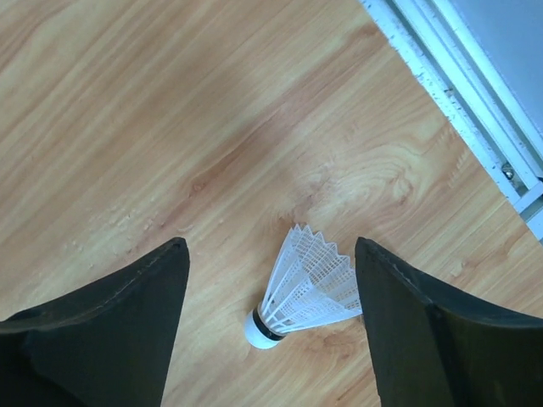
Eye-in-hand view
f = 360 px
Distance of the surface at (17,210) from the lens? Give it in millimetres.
approx. 217 mm
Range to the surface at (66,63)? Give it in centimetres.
approx. 20.3 cm
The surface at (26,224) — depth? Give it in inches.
approx. 8.6 in
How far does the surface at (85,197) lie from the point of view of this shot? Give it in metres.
approx. 0.219 m
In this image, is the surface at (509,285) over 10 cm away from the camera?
yep
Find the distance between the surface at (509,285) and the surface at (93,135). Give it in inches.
approx. 11.8 in
